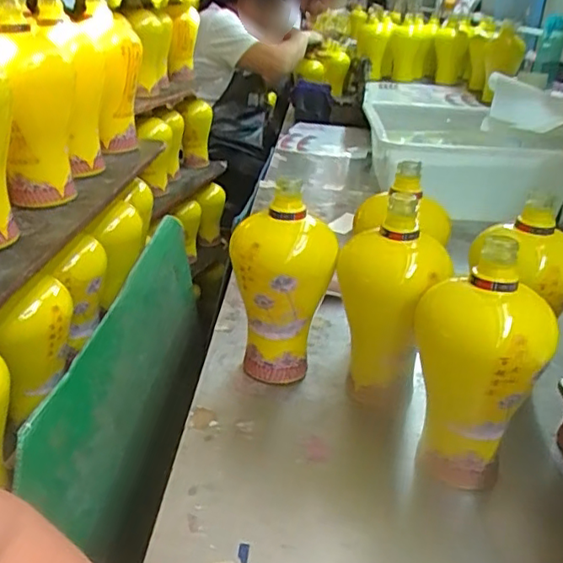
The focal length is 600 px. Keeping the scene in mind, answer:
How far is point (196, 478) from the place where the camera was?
1.650 ft

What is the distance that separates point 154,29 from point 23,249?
0.717m

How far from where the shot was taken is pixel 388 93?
1252 millimetres

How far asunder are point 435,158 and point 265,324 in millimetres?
560

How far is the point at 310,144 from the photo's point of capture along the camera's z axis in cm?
147.9

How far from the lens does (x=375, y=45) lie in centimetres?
113.5

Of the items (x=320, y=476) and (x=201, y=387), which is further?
(x=201, y=387)

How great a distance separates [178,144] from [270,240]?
862mm

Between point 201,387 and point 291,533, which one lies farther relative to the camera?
point 201,387

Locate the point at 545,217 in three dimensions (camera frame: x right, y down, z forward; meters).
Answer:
(0.245, -0.060, 0.552)

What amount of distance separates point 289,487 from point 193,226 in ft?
3.410

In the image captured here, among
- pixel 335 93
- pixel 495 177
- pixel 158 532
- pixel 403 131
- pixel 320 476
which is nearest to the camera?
pixel 158 532

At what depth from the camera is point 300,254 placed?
0.573 m

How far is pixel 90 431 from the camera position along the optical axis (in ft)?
2.083

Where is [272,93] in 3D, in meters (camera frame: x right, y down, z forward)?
(-0.028, -0.601, 1.900)

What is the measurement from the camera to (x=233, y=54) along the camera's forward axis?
1.310 meters

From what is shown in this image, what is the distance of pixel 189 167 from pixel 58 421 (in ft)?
3.127

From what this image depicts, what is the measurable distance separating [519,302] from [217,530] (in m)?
0.291

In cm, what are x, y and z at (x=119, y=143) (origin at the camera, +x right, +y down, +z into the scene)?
(-21.5, -18.2, 78.9)

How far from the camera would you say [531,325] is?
0.466 metres

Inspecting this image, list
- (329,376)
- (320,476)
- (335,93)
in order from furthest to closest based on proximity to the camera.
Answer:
(335,93) > (329,376) > (320,476)

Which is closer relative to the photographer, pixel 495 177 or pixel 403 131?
pixel 495 177

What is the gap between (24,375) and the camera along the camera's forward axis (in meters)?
0.602
